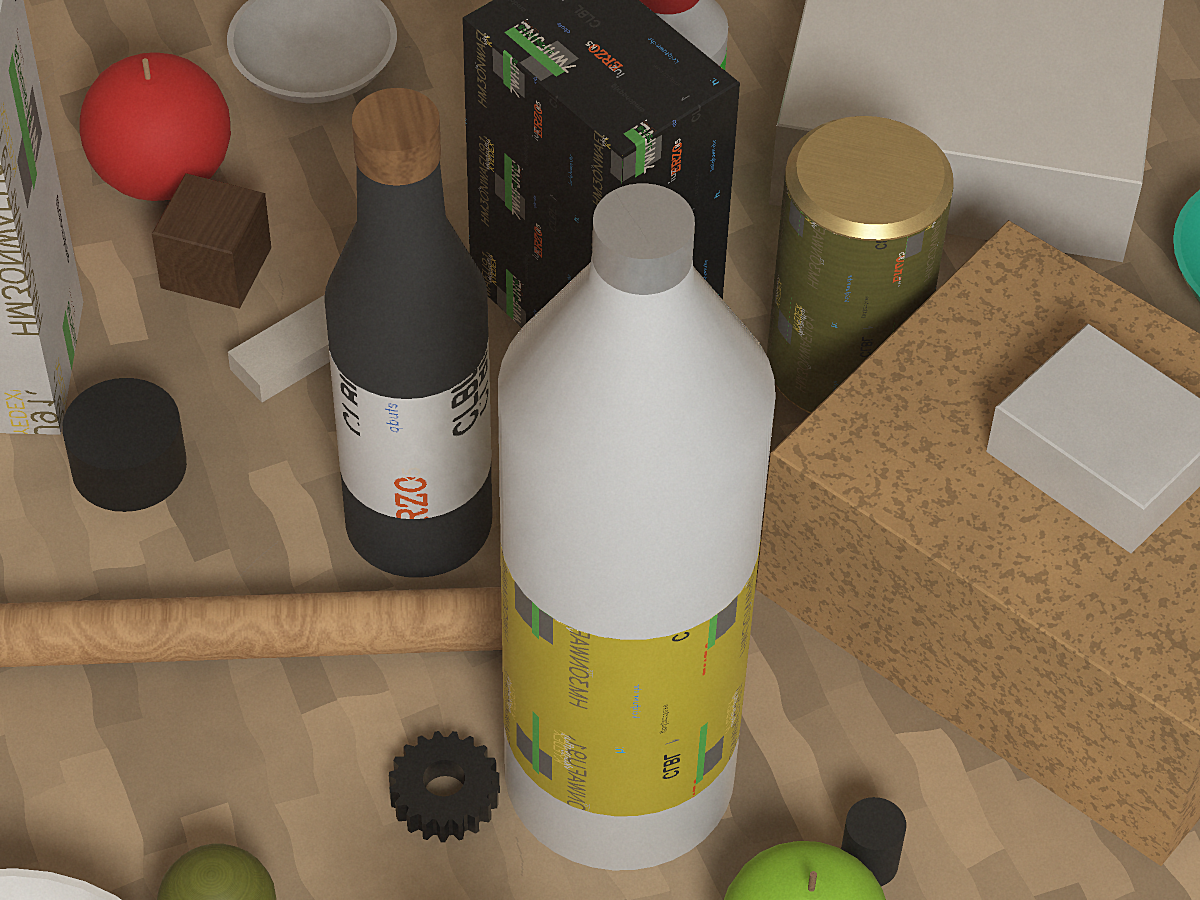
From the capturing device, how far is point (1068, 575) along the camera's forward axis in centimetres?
101.8

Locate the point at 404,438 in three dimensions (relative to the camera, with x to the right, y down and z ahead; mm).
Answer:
(-73, -4, 1052)

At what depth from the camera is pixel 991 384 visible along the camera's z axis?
3.517 feet

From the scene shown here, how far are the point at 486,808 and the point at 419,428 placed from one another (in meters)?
0.144

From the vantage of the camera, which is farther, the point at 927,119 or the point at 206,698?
the point at 927,119

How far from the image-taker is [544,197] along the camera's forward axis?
1.122m

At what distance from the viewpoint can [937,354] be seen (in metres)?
1.081

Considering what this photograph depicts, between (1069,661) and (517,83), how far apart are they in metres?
0.307

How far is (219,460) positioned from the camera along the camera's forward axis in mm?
1159

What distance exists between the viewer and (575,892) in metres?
1.040

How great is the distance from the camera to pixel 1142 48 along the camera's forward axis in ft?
4.074

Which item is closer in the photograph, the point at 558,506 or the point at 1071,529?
the point at 558,506

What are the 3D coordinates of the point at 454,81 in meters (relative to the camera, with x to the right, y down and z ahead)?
(-0.067, -0.170, 1.294)

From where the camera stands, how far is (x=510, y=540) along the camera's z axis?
3.026 feet

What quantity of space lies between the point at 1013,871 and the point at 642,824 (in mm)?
143

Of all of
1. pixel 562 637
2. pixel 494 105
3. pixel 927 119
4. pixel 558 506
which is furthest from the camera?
pixel 927 119

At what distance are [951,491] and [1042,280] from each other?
0.113 m
